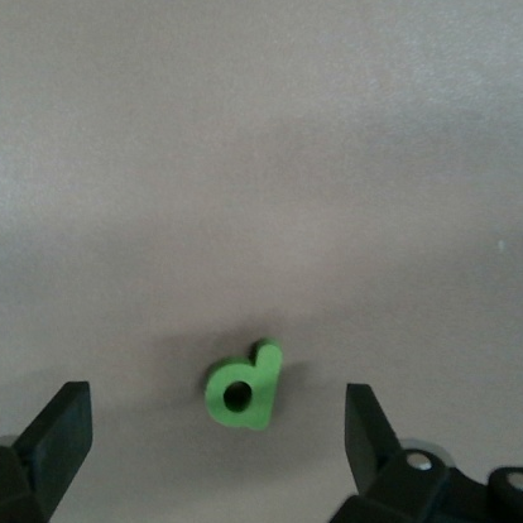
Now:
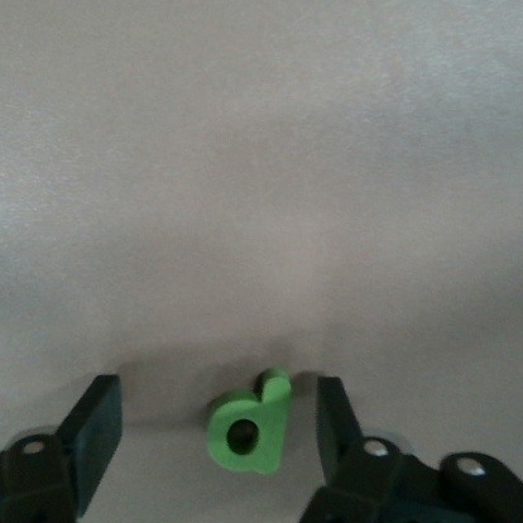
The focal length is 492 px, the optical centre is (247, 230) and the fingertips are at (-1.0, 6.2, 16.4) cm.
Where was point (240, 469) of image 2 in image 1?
[234, 425]
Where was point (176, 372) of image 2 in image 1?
[180, 338]
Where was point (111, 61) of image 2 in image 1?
[131, 59]
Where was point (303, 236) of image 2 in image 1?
[297, 221]
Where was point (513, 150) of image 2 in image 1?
[485, 151]
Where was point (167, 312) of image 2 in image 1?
[174, 285]
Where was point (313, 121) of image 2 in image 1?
[309, 120]
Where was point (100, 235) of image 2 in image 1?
[117, 214]
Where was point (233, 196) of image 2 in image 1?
[235, 183]
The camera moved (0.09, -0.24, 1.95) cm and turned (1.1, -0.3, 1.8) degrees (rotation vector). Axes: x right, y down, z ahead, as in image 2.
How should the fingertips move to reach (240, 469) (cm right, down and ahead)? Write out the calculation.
In image 1: (234, 425)
Lens distortion: small
Without the rotation = (234, 425) rotated by (-1.1, 0.3, -1.8) degrees = (243, 436)
Shift in y = 436 - 469 = -33 px
Pixels from centre = 436 - 230 = 206 px
Depth = (focal length × move down - pixels from centre × move ahead) / shift = (492 × (-0.24) - 206 × 1.95) / (-33) = (-118.08 - 401.7) / (-33) = -519.78 / (-33) = 15.8 cm
Right of the camera = (x - centre x) × depth / focal length = (240 - 247) × 15.8 / 492 = -0.2 cm
Down from the camera = (y - centre y) × depth / focal length = (469 - 230) × 15.8 / 492 = 7.7 cm
From the fingertips = (right, down, depth) - fingertips = (-0.2, 7.7, 15.8) - (-1.0, 6.2, 16.4) = (0.8, 1.5, -0.6) cm
If I closed now, would that point be between the fingertips? maybe
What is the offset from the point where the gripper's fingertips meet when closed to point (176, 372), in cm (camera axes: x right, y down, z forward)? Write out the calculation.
In image 1: (180, 338)
Lens distortion: small
Without the rotation = (180, 338) rotated by (-1.1, 0.3, -1.8) degrees = (186, 350)
Shift in y = 350 - 372 = -22 px
Pixels from centre = 350 - 230 = 120 px
Depth = (focal length × move down - pixels from centre × move ahead) / shift = (492 × (-0.24) - 120 × 1.95) / (-22) = (-118.08 - 234) / (-22) = -352.08 / (-22) = 16.0 cm
Right of the camera = (x - centre x) × depth / focal length = (176 - 247) × 16.0 / 492 = -2.3 cm
Down from the camera = (y - centre y) × depth / focal length = (372 - 230) × 16.0 / 492 = 4.6 cm
From the fingertips = (right, down, depth) - fingertips = (-2.3, 4.6, 16.0) - (-1.0, 6.2, 16.4) = (-1.3, -1.6, -0.4) cm
If I closed now, would that point be between the fingertips? maybe
